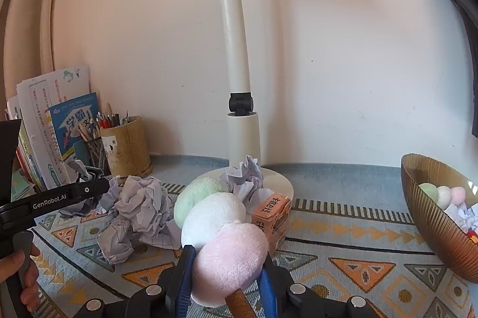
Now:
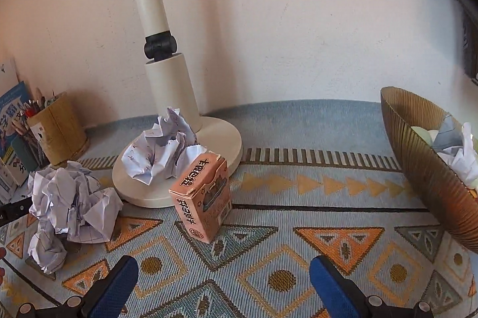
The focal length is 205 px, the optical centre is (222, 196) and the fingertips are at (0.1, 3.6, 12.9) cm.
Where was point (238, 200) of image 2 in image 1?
[289, 234]
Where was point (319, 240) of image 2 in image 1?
[347, 268]
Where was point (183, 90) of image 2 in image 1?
[254, 143]
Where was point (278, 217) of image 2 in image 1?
[318, 249]
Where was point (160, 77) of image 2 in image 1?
[238, 129]
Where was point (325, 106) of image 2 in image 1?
[359, 170]
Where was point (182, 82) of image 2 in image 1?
[254, 137]
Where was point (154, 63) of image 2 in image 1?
[236, 116]
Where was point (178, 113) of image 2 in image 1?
[255, 162]
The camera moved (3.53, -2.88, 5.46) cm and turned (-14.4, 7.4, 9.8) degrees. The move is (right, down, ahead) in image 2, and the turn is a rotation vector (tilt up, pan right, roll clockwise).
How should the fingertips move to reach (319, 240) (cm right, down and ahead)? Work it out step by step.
In image 1: (347, 268)
Lens distortion: too large to triangulate
Depth ≈ 14.6 cm
Right of the camera ≈ 7.7 cm
Down from the camera ≈ 3.5 cm
From the fingertips = (right, down, depth) - fingertips = (7.7, 3.5, 14.6) - (0.1, 3.6, 12.9) = (7.6, -0.1, 1.7) cm
Between the fingers? no
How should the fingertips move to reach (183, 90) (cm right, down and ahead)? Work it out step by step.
In image 1: (254, 143)
Lens distortion: too large to triangulate
Depth ≈ 20.8 cm
Right of the camera ≈ -4.4 cm
Down from the camera ≈ -12.0 cm
From the fingertips = (right, down, depth) - fingertips = (-4.4, -12.0, 20.8) - (0.1, 3.6, 12.9) = (-4.5, -15.6, 7.9) cm
Between the fingers? no
